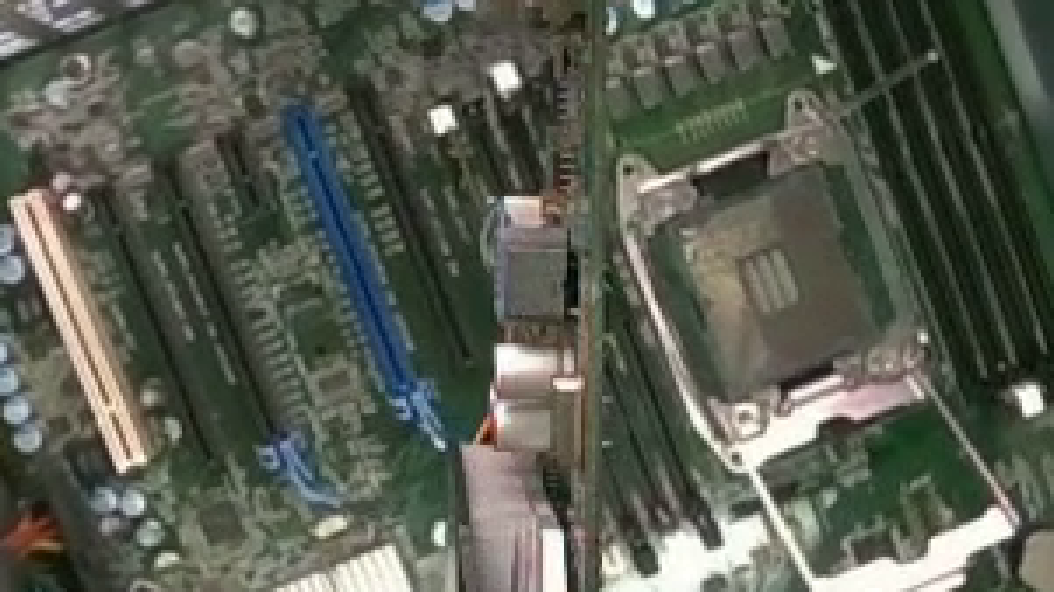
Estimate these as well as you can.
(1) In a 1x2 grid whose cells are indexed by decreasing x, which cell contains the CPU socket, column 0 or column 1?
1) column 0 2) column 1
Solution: 1
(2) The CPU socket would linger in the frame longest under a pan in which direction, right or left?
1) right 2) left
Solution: 1
